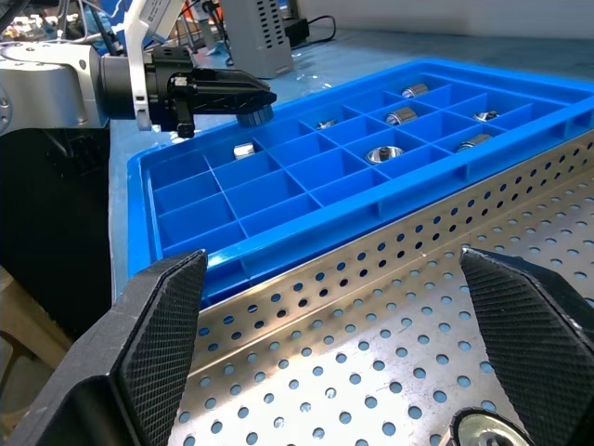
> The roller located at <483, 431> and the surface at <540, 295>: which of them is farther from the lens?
The roller located at <483, 431>.
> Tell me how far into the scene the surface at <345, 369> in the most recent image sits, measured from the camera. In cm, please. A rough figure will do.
20 cm.
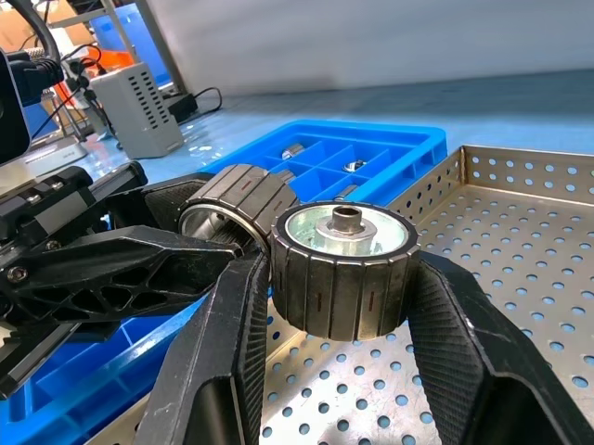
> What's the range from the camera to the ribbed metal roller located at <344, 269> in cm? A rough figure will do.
8 cm.
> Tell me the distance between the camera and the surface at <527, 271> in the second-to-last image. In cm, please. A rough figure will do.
8 cm.
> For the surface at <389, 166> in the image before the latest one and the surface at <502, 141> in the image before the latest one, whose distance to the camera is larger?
The surface at <389, 166> in the image before the latest one.
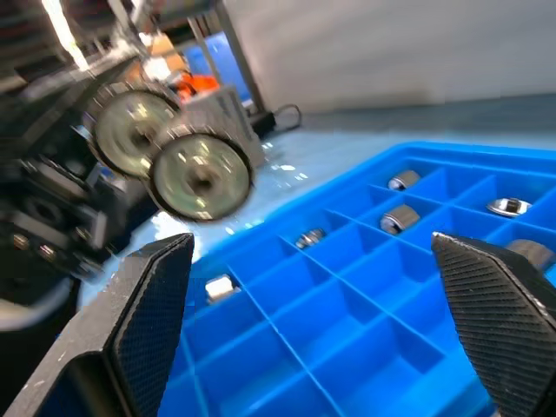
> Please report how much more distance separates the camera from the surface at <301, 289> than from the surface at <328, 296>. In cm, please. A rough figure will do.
5 cm.
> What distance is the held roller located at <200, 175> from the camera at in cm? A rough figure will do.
12 cm.
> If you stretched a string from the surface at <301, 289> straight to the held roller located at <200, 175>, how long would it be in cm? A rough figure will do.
19 cm.
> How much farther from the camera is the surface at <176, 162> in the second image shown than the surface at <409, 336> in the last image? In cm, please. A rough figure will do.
52 cm.
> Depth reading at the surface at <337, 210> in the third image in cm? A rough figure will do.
35 cm.
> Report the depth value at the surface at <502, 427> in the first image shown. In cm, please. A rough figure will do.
14 cm.
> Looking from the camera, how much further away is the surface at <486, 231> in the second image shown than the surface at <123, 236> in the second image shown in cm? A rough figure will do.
18 cm.
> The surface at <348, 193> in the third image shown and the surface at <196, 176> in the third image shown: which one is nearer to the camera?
The surface at <196, 176> in the third image shown.
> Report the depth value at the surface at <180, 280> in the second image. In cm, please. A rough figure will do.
10 cm.
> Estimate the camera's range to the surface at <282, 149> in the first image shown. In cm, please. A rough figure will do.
36 cm.
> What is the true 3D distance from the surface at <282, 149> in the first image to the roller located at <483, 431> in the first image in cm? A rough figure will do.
28 cm.
